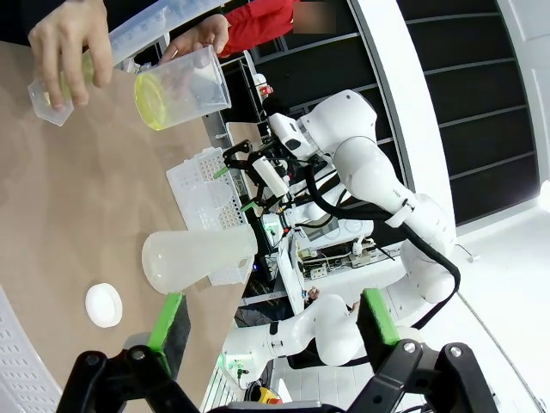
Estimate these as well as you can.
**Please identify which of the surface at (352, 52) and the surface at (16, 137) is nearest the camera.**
The surface at (16, 137)

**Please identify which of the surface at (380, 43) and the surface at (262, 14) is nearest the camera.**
The surface at (262, 14)

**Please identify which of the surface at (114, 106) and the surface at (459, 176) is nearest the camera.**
The surface at (114, 106)

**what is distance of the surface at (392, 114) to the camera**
3.82 m

